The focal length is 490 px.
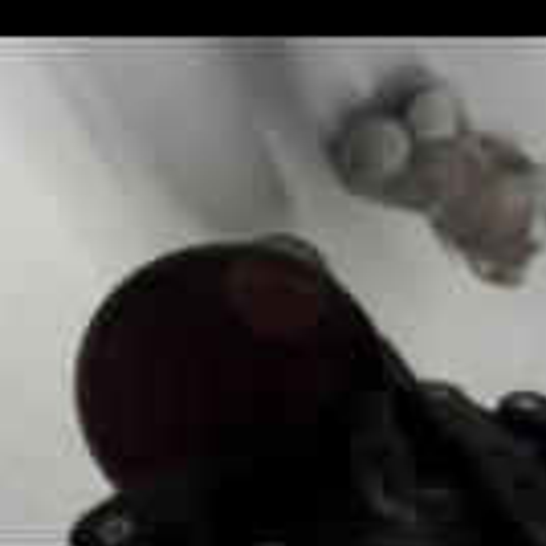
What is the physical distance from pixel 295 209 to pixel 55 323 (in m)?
0.195

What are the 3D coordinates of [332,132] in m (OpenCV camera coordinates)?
(0.037, -0.088, 0.315)

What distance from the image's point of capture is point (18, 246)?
344mm

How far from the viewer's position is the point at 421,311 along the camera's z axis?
36.1 cm

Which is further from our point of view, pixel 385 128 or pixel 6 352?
pixel 6 352

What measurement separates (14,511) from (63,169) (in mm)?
316

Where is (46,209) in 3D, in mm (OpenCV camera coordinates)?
(-150, -42, 334)

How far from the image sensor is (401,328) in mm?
366

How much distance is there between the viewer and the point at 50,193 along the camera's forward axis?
330mm

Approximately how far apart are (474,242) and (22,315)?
313 mm

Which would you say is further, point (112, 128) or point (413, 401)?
point (112, 128)

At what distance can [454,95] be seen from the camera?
253 millimetres

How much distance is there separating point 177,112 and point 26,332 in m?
0.198

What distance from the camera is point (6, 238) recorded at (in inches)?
13.46

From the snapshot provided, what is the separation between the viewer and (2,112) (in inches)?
12.28

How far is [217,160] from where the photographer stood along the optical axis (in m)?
0.322

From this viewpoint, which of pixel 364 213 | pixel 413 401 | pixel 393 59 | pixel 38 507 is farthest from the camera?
pixel 38 507

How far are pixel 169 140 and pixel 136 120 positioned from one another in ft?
0.074

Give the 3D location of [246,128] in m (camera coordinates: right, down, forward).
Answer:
(-0.016, -0.090, 0.314)

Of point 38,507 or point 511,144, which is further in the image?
point 38,507

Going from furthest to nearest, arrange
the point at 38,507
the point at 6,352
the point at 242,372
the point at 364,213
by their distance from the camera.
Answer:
the point at 38,507
the point at 6,352
the point at 364,213
the point at 242,372

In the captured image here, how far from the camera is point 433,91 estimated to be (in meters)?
0.250

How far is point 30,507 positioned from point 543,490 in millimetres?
474
